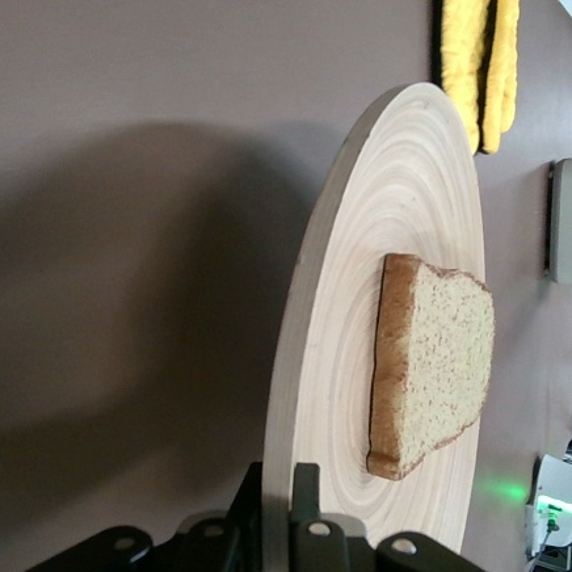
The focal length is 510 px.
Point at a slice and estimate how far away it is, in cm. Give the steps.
Pixel: (434, 335)
Edge pixels: (425, 455), (440, 270)
Size in pixels = sqrt((440 - 425)**2 + (455 - 270)**2) = 186 px
Real size ~ 10.3 cm
Distance from the camera = focal length * real size / size in pixels = 510 * 10.3 / 186 = 28.2 cm
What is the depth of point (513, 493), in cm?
94.5
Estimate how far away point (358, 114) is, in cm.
35.9
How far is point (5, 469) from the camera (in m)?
0.173
